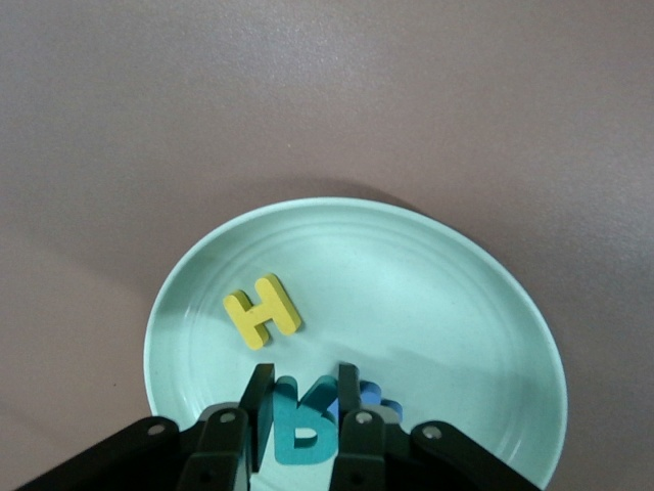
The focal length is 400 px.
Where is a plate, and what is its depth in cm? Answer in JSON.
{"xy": [399, 297], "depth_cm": 18.9}
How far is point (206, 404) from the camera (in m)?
0.222
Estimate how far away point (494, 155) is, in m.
0.169
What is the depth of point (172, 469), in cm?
10.6
